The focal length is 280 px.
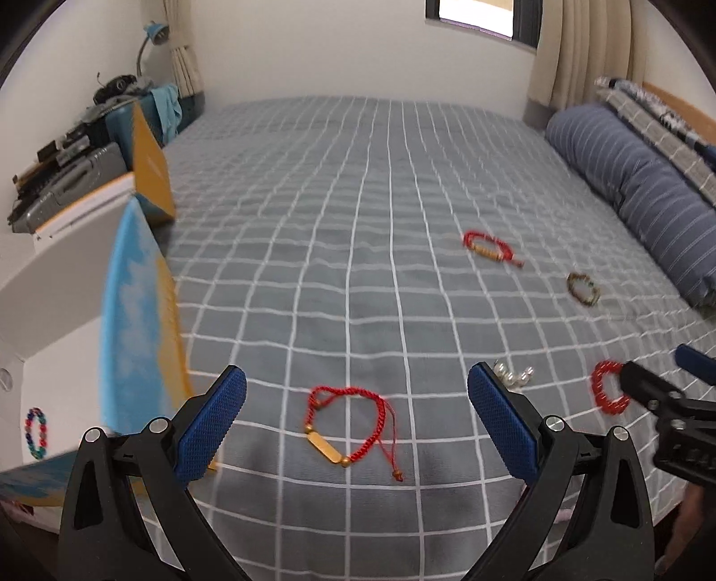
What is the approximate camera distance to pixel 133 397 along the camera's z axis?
0.317 ft

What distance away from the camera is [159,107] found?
0.652 metres

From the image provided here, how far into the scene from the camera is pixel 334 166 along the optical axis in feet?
1.745

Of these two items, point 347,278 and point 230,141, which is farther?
point 230,141

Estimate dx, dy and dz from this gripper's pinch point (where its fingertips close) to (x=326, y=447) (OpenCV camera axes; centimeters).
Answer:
(-2.1, 7.5, 4.3)

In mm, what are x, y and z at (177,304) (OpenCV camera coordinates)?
(-194, 11, 254)

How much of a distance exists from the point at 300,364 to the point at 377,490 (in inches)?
4.63

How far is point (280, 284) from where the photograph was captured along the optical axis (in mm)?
279

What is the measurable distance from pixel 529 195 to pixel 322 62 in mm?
936

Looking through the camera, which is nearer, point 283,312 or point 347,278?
point 283,312

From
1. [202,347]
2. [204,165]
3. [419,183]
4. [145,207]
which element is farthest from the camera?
[204,165]

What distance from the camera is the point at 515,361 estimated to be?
21.8 cm

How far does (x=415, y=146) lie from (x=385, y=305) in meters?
0.568

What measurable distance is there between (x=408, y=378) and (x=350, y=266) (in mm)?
142

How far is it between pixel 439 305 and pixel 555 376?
14.1 cm

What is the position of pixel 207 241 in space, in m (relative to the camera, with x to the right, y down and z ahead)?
(-0.203, -0.072, 0.335)

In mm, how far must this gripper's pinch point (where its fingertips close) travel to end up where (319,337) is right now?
111

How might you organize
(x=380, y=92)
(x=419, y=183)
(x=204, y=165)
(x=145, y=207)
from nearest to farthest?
(x=145, y=207) → (x=419, y=183) → (x=204, y=165) → (x=380, y=92)

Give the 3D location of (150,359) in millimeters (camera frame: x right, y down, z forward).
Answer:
(-134, 43, 139)

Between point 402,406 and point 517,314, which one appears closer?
point 402,406

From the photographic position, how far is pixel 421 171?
527 mm

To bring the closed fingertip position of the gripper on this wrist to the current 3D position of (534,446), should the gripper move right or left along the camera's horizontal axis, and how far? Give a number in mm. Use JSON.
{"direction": "right", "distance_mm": 50}

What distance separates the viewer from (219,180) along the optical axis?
0.499m

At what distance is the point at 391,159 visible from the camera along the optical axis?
57.2cm

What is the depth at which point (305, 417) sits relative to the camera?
19.0 cm

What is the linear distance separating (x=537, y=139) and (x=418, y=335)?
1.079 metres

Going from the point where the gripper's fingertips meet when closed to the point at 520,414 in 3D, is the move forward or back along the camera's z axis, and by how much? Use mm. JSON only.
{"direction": "back", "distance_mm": 62}
